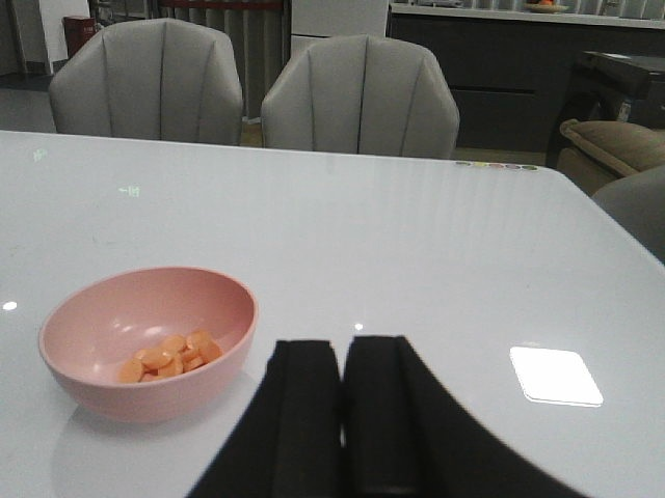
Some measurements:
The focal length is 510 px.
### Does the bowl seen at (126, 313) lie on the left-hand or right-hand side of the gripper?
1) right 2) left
2) left

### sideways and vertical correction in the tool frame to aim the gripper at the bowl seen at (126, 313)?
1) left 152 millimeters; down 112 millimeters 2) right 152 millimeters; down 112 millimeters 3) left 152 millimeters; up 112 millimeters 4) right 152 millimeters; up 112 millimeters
1) left 152 millimeters; down 112 millimeters

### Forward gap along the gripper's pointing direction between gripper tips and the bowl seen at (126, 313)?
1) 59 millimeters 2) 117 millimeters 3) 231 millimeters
3) 231 millimeters

